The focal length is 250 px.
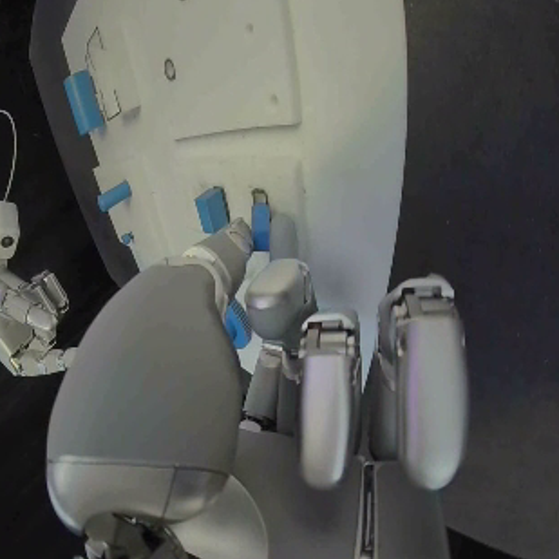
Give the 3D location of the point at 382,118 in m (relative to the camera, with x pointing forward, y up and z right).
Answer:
(0.098, 0.057, 0.048)

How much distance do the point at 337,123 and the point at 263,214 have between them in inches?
2.22

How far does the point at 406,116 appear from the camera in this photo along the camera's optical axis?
0.304 ft

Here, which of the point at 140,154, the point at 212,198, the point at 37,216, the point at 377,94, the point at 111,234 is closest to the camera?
the point at 377,94

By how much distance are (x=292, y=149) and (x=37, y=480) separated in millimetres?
894

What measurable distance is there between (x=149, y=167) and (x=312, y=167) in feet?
0.568

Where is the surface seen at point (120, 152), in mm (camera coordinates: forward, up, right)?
(234, 122, -180)

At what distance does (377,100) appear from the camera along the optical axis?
9.5cm

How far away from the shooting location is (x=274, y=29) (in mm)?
95

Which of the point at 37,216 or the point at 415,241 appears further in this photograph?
the point at 37,216

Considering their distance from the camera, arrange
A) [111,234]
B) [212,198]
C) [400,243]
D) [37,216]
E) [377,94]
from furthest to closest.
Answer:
[37,216] → [111,234] → [212,198] → [400,243] → [377,94]

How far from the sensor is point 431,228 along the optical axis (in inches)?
4.36

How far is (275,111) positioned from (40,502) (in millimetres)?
870

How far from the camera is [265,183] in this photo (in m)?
0.144

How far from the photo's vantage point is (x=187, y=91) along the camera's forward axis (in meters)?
0.137

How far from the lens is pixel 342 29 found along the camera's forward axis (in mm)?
86

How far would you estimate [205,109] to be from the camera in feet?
0.448

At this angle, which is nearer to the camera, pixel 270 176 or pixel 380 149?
pixel 380 149

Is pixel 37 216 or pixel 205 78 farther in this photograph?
pixel 37 216

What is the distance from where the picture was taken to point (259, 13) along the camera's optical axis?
0.093 metres

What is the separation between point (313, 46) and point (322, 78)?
0.013 metres

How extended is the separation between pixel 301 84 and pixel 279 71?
12 millimetres

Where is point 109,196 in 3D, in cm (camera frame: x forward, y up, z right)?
(21.6, 7.4, -17.8)
